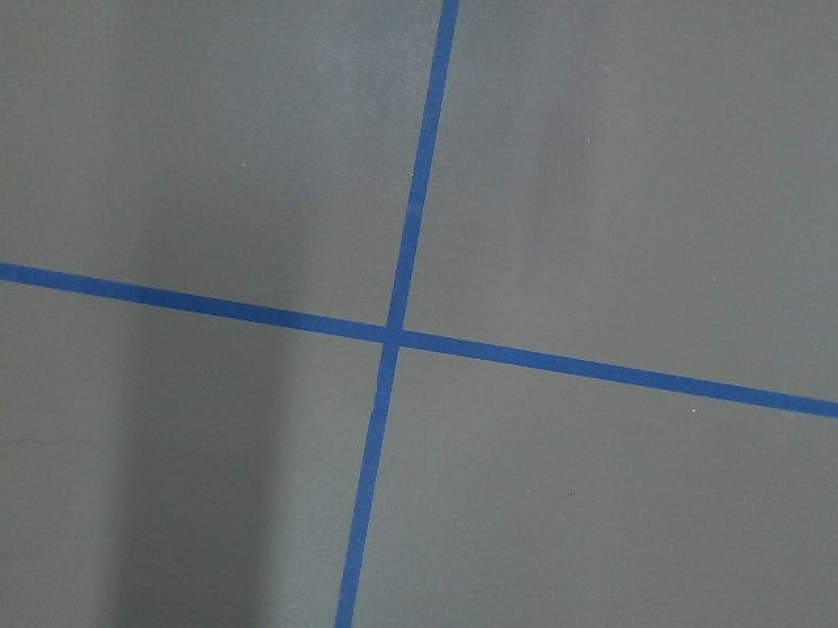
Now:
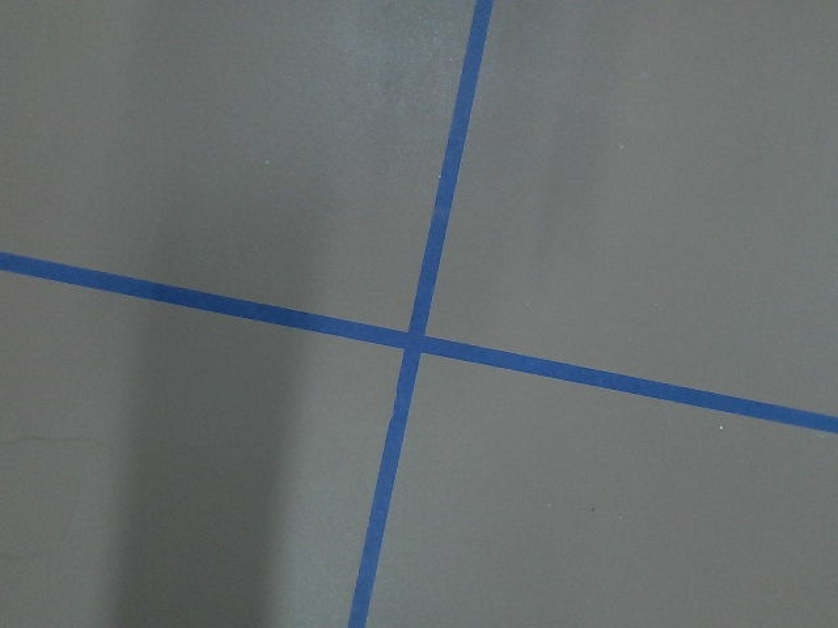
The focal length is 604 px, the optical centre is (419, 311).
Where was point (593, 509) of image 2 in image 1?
[573, 494]
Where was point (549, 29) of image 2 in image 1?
[515, 27]
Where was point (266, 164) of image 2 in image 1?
[243, 167]
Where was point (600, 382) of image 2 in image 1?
[575, 370]
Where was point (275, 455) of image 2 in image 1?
[260, 451]
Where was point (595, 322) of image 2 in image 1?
[568, 311]
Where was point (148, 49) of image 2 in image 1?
[124, 58]
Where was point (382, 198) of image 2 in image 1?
[357, 196]
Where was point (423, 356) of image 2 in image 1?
[402, 350]
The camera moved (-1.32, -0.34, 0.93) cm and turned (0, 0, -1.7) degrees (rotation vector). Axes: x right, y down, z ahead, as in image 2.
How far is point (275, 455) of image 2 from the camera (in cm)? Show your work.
Match in image 1: (260, 451)
Lens distortion: small
Corrected for the turn = (260, 451) rotated by (0, 0, 1.7) degrees = (256, 446)
Parallax in x = 256 − 275 = -19 px
Pixels from centre = 256 − 419 = -163 px
Depth = (focal length × move right − pixels from centre × move ahead) ÷ parallax = (604 × (-1.32) − (-163) × 0.93) ÷ (-19) = (-797.28 − (-151.59)) ÷ (-19) = -645.69 ÷ (-19) = 34.0 cm
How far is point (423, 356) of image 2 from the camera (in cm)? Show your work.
Match in image 1: (402, 350)
Lens distortion: small
Corrected for the turn = (402, 350) rotated by (0, 0, 1.7) degrees = (401, 349)
Parallax in x = 401 − 423 = -22 px
Pixels from centre = 401 − 419 = -18 px
Depth = (focal length × move right − pixels from centre × move ahead) ÷ parallax = (604 × (-1.32) − (-18) × 0.93) ÷ (-22) = (-797.28 − (-16.74)) ÷ (-22) = -780.54 ÷ (-22) = 35.5 cm
